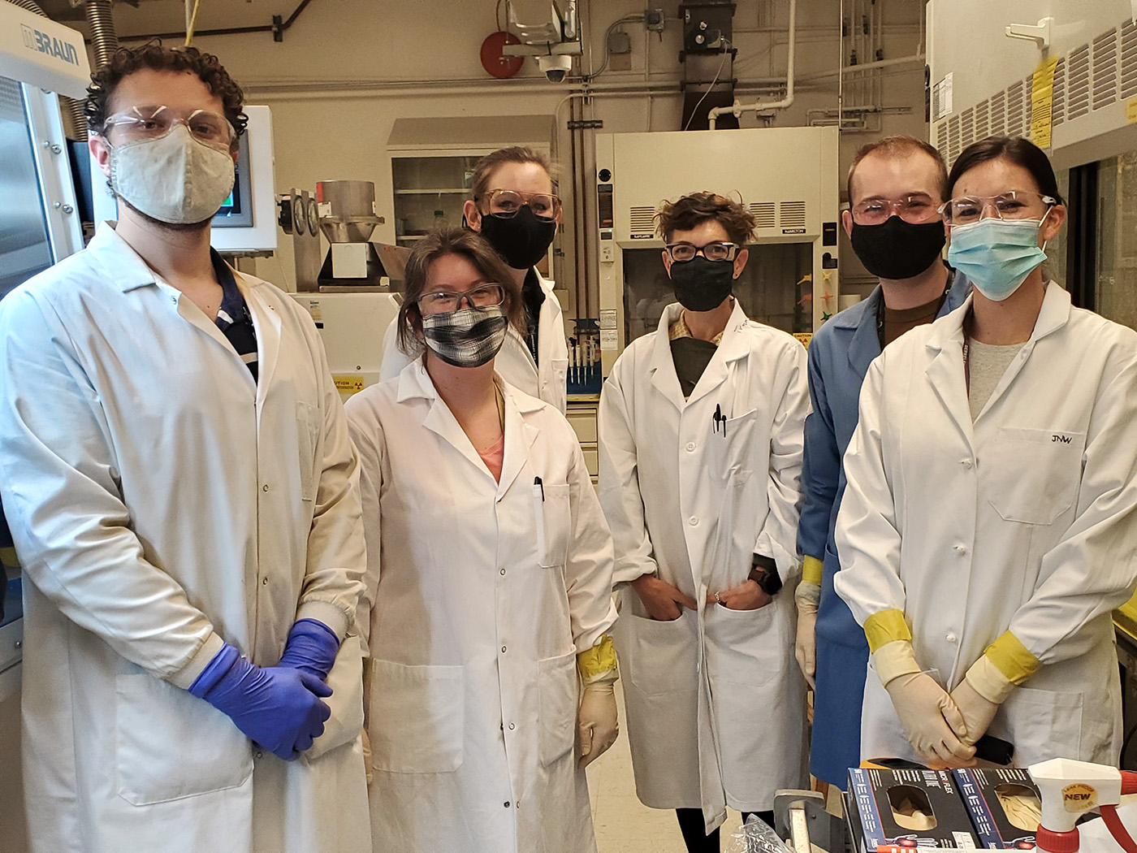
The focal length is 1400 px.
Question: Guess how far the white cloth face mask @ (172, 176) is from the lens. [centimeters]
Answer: Estimated at 171.9 cm.

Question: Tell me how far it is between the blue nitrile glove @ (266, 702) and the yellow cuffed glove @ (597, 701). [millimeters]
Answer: My estimate is 575 mm.

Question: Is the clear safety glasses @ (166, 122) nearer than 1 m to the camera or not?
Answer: No.

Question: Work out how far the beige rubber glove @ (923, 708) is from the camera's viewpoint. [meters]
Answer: Estimated at 1.814 m.

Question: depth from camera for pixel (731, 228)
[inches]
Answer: Estimated at 94.9 in.

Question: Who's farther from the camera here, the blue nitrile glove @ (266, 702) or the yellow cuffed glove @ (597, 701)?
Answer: The yellow cuffed glove.

